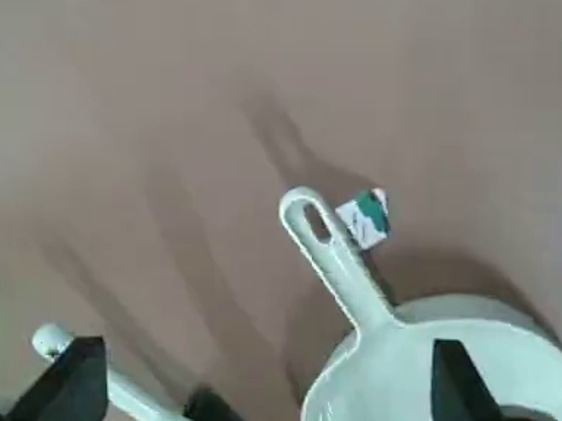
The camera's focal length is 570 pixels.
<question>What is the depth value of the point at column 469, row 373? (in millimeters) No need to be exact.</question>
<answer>121</answer>
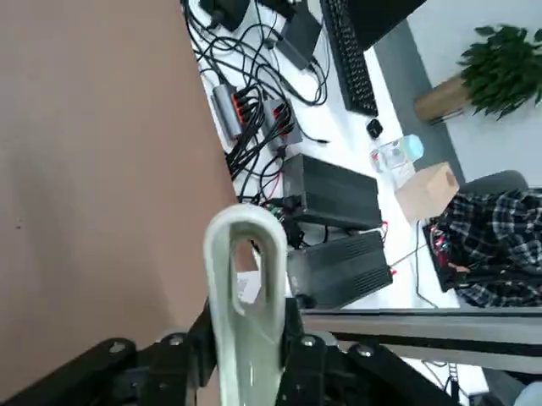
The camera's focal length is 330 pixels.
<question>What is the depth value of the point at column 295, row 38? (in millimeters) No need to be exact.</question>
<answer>746</answer>
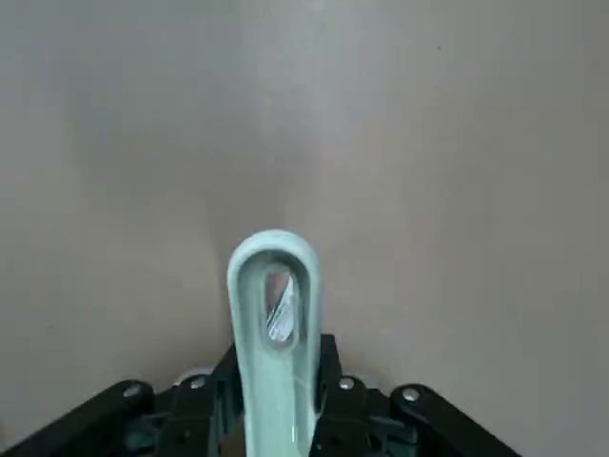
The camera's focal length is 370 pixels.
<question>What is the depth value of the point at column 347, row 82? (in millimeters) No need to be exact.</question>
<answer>221</answer>
